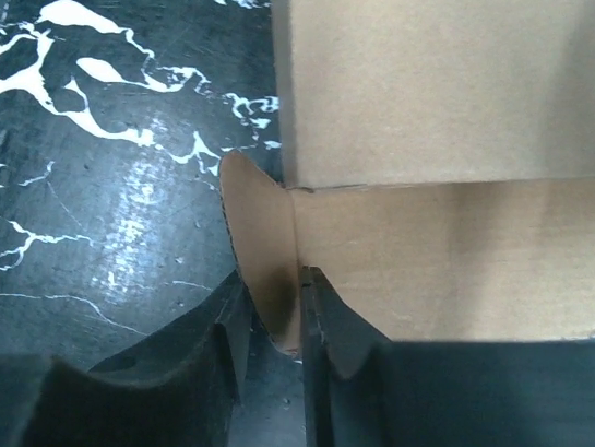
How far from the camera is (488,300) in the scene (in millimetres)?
173

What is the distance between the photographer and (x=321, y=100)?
0.530ft

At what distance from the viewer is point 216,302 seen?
0.110 m

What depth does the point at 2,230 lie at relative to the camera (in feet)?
0.526

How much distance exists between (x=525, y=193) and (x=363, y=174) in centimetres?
6.1

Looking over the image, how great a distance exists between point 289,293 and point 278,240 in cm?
1.8

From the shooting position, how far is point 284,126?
166 mm

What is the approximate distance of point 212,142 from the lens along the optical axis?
165 millimetres

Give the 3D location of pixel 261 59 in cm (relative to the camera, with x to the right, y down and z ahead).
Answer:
(-1.3, -5.7, 16.4)

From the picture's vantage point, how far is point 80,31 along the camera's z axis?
158mm

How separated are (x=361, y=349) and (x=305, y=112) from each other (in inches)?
3.97

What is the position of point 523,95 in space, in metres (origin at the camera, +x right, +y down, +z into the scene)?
(0.080, -0.045, 0.165)

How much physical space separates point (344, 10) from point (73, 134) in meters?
0.101

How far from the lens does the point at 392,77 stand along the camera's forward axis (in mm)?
161

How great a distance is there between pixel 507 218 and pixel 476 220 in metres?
0.012

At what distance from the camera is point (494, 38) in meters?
0.163

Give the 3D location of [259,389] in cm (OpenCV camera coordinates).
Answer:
(-1.4, 6.0, 17.2)

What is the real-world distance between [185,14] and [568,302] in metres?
0.174
